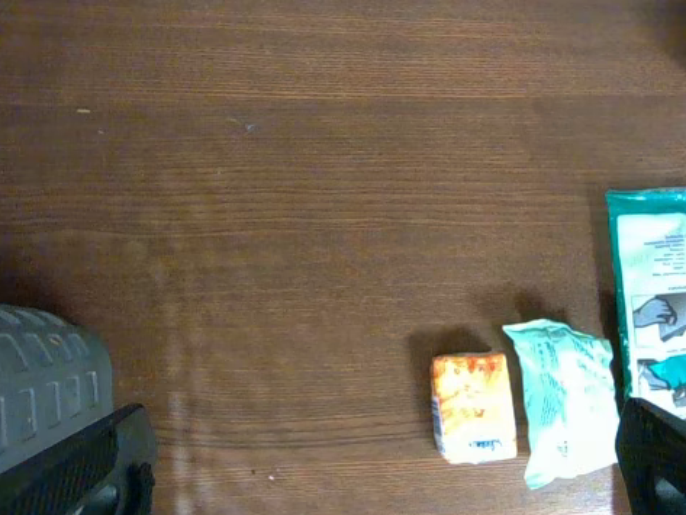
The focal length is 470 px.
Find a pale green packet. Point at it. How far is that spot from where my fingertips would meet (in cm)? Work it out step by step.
Where the fingertips would meet: pixel (384, 428), depth ~ 9.5 cm
Pale green packet: pixel (569, 390), depth ~ 32.0 cm
Ahead = object depth - fingertip depth = 32.0 - 9.5 = 22.5 cm
Right of the fingertips ~ 12.4 cm
Down from the fingertips ~ 5.4 cm
Distance = sqrt(ahead**2 + right**2 + down**2) = sqrt(22.5**2 + 12.4**2 + 5.4**2) = 26.3 cm
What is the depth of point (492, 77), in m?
0.38
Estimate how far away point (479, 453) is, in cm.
33.6
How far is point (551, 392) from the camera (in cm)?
32.6
